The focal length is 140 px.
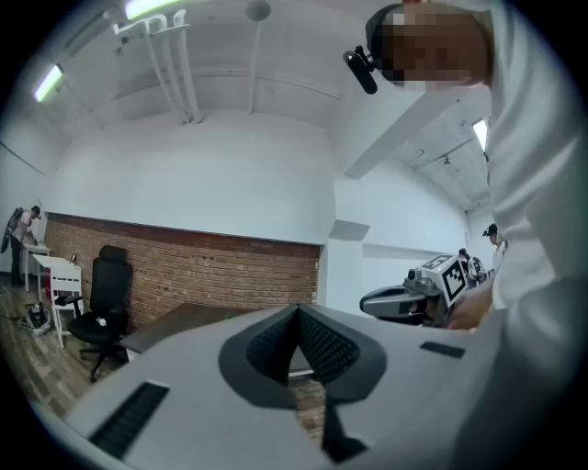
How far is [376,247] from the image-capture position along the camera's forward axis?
1.571 metres

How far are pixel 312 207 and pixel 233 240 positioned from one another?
2.762 ft

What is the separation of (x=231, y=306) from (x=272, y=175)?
1338 millimetres

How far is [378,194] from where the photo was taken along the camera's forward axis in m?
1.669

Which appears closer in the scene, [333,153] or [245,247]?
[245,247]

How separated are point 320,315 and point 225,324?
6.3cm

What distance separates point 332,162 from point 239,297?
5.958ft

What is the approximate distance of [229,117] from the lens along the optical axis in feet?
4.506

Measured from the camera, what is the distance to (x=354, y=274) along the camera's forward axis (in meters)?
1.290

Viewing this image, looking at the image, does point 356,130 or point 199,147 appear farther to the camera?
point 199,147

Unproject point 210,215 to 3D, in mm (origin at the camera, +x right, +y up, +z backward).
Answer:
(-744, 177, -1130)

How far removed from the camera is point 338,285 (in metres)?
1.231

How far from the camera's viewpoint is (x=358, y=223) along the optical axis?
4.048ft

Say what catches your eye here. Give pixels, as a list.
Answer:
- black office chair [107,298]

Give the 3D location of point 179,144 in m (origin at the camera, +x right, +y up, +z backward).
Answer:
(-1.318, 1.046, -1.159)

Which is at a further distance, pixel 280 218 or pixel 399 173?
pixel 399 173

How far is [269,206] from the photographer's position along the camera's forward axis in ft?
4.196

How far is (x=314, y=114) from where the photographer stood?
153.1cm
